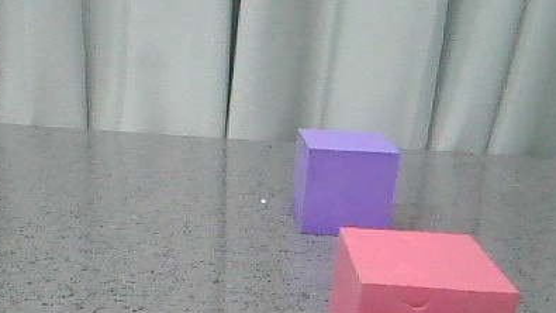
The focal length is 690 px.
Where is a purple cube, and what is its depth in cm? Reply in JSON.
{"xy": [348, 168], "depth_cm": 45.7}
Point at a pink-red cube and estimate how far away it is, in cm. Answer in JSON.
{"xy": [422, 302], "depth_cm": 26.2}
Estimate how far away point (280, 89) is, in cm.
69.2
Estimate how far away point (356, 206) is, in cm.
46.8
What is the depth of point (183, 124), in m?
0.698
